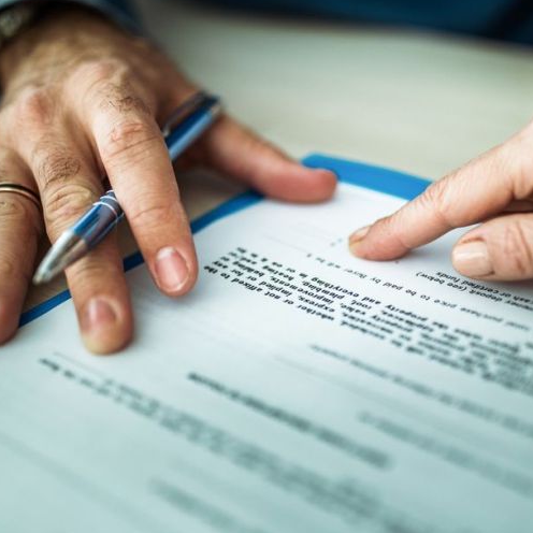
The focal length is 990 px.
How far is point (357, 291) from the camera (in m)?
0.430
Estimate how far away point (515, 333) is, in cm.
39.7
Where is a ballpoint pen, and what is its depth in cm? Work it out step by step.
Pixel: (110, 206)
Edge pixels: (34, 283), (213, 96)
Apparent span = √((213 - 34)² + (283 - 96)²) = 259 px
True span ≈ 11.5 cm
Depth = focal length · true span / apparent span = 990 · 11.5 / 259 = 44.0 cm
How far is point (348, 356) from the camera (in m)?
0.389
